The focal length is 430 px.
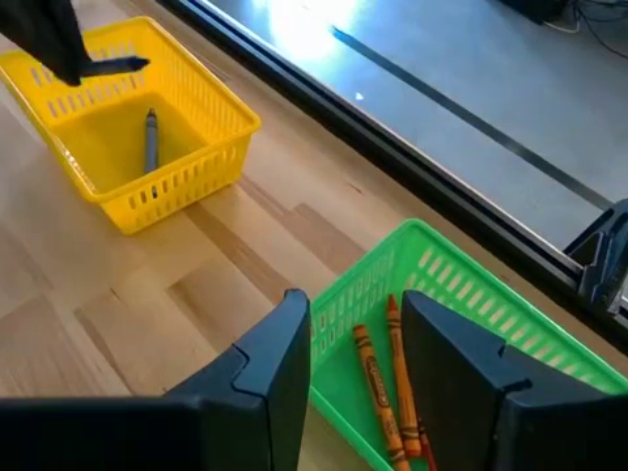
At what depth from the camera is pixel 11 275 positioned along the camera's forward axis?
0.255 meters

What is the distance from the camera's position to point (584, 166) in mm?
1697

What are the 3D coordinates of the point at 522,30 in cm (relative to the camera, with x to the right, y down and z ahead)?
(114.5, -112.4, 228.6)

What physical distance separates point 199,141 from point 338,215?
123mm

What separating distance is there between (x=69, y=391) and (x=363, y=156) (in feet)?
0.832

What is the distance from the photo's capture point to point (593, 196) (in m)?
1.602

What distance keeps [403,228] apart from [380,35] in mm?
2127

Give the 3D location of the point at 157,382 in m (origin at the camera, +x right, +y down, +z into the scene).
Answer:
(-0.084, 0.079, 0.229)

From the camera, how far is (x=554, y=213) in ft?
5.004

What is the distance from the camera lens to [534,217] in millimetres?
1505

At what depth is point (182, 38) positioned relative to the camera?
412 mm

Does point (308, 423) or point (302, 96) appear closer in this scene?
point (308, 423)

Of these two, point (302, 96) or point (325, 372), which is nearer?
point (325, 372)

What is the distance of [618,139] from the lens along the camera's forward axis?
1.823 m

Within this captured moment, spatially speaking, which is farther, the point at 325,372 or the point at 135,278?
the point at 135,278

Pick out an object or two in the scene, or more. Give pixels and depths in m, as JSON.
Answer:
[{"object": "green bin", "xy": [486, 301], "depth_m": 0.228}]

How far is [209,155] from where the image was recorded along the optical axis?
0.850ft

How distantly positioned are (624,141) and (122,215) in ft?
7.207
